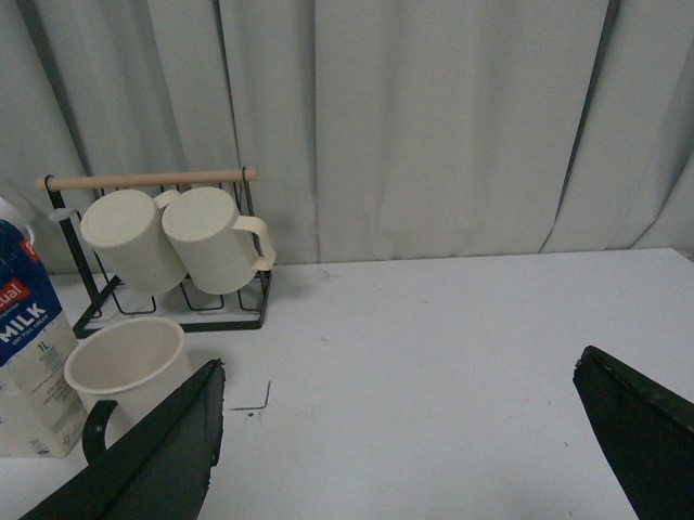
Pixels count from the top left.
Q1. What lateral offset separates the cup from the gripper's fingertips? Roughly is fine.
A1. 22 cm left

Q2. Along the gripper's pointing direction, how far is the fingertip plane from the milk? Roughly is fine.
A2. 18 cm

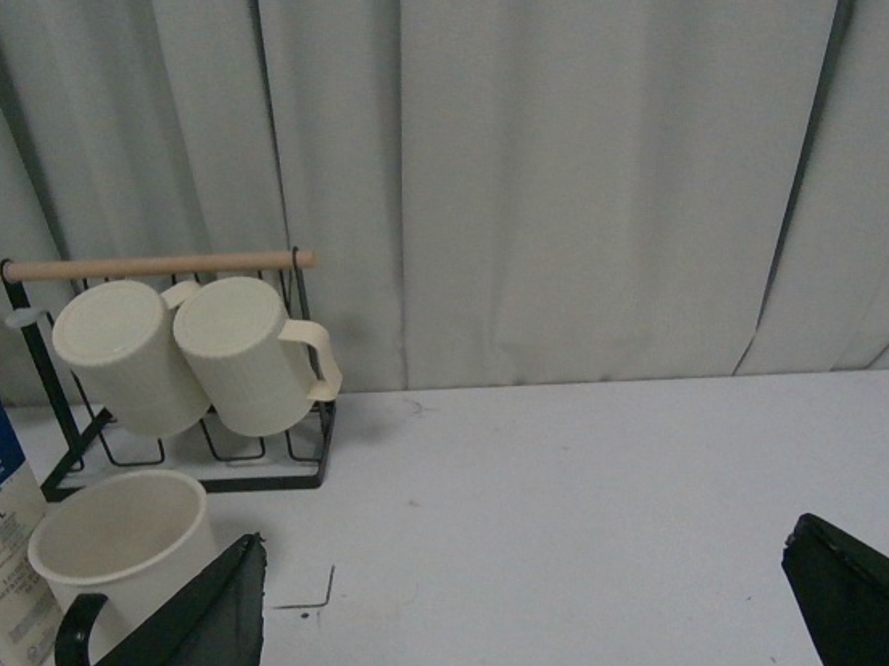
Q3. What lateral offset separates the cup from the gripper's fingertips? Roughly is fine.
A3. 22 cm left

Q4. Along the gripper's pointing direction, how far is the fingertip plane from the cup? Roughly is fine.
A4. 23 cm

